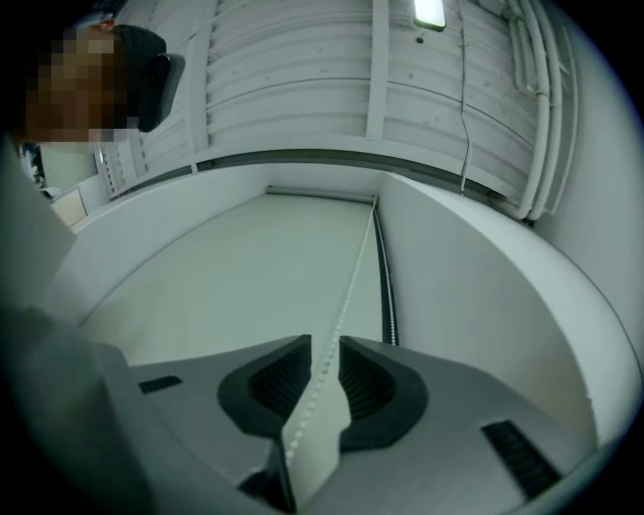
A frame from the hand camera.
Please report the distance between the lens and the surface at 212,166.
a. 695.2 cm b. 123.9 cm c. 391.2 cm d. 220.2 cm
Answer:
b
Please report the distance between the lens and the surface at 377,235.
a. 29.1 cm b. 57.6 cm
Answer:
b
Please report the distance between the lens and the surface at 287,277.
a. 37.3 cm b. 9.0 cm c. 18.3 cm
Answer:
a
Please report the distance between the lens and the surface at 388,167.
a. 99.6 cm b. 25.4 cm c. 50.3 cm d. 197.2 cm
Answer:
a
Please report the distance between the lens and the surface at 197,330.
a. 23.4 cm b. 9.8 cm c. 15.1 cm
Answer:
a
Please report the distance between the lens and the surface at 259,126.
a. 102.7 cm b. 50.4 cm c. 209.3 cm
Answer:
a
